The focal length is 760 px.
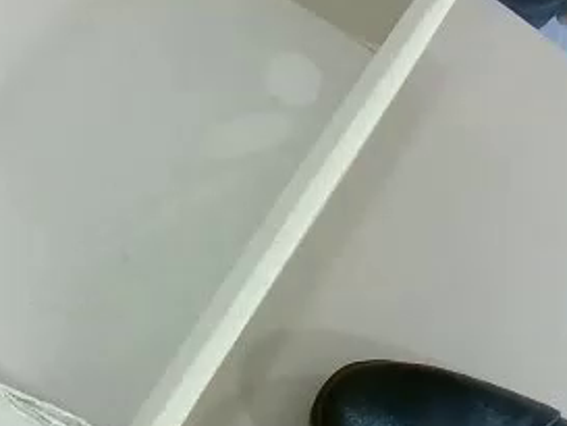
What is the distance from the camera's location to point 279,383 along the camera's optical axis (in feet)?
0.821

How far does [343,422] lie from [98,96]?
14.7 cm

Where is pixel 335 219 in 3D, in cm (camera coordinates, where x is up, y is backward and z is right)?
(-0.2, -27.0, 1.9)

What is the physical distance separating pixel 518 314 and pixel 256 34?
0.472 feet

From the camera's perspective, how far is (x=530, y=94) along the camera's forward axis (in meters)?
0.293

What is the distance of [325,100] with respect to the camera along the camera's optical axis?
11.15 inches

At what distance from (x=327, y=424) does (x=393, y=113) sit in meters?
0.120

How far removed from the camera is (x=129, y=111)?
0.275 m

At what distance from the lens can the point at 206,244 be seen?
0.858 ft

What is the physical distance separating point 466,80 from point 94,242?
0.155m

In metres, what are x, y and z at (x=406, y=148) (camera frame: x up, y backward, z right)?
(0.025, -0.281, 0.046)

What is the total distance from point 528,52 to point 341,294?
0.425 feet

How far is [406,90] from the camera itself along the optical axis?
0.288 m

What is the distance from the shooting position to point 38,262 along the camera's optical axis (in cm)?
25.3

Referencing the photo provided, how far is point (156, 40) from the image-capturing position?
285 millimetres

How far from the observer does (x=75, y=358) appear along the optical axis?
0.800 feet

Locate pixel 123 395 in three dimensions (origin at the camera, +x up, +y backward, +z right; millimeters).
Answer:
(-60, -241, -53)

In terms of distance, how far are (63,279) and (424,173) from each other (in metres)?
0.136
